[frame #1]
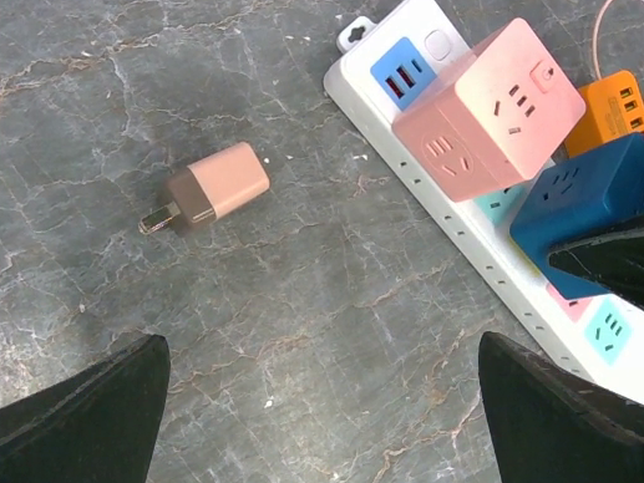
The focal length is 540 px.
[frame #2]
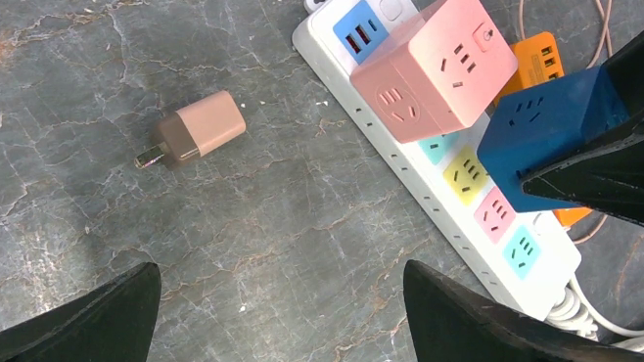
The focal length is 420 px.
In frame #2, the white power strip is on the right.
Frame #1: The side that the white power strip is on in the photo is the right.
